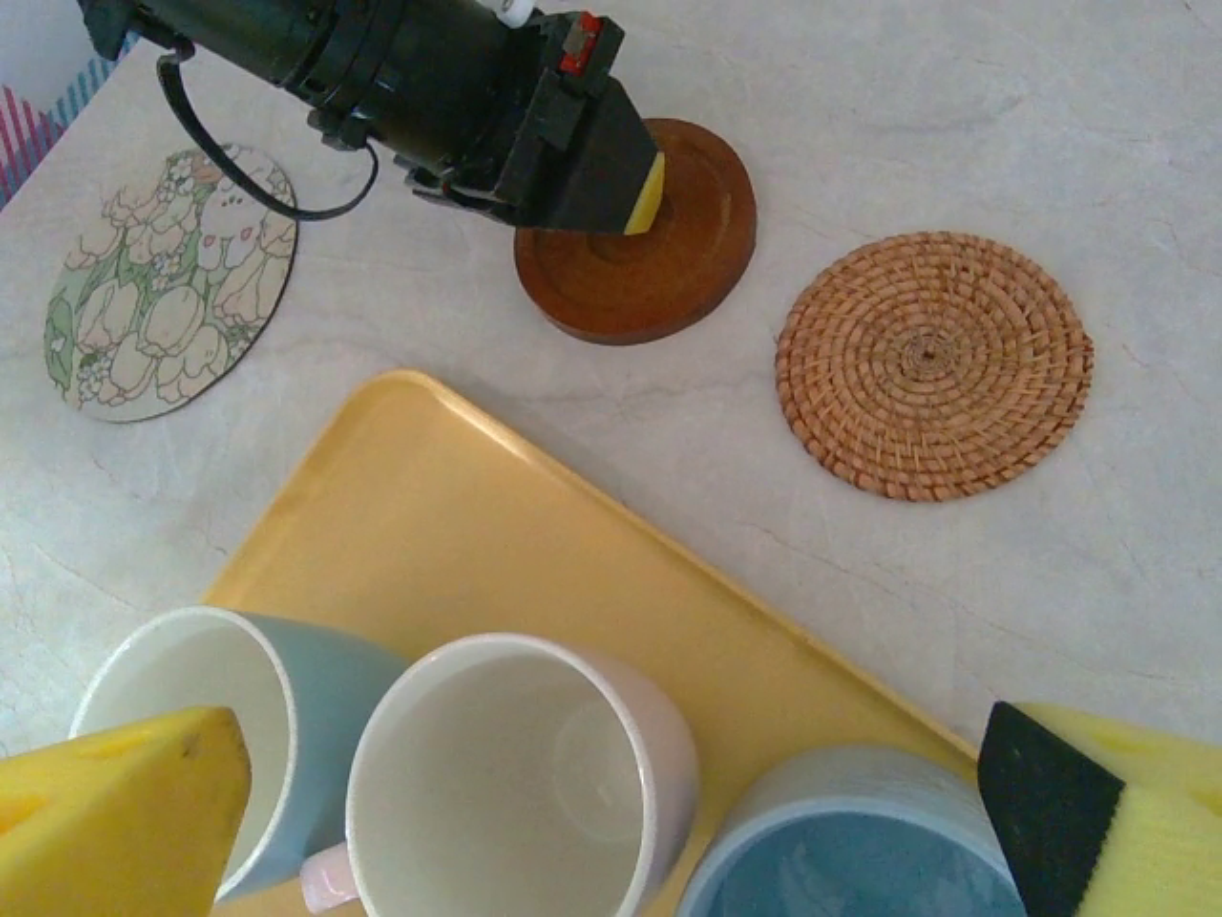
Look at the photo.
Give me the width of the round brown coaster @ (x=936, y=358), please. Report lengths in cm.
10.6 cm
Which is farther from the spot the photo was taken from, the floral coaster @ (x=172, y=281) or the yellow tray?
the floral coaster
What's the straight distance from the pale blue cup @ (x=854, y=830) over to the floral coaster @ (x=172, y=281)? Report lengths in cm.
43.9 cm
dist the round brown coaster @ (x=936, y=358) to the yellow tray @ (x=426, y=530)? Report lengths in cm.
21.6 cm
